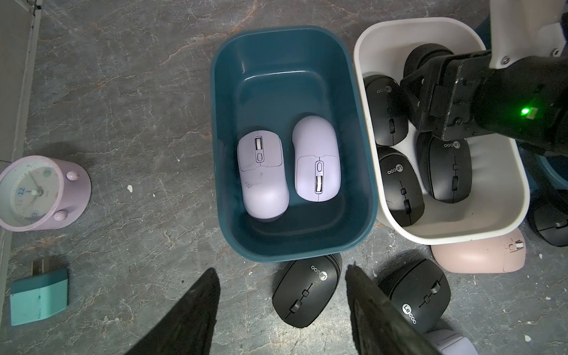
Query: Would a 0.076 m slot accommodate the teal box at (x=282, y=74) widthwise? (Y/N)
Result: N.
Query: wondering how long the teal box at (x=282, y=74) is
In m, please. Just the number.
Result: 0.247
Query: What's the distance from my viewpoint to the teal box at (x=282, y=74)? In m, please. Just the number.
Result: 0.293
